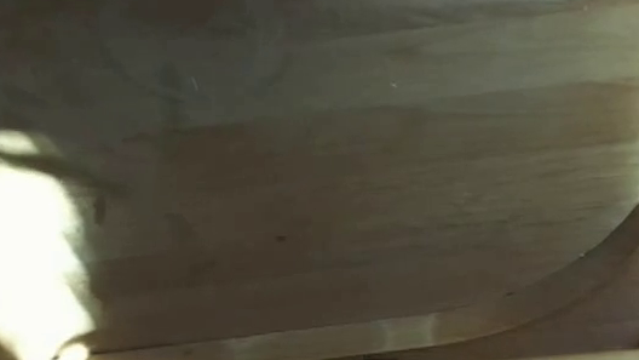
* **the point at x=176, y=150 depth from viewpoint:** 335mm.
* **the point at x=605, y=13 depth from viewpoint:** 284mm.
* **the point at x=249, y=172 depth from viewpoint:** 341mm.
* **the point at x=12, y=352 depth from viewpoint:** 425mm.
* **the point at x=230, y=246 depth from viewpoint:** 372mm.
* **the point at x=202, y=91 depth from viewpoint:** 315mm.
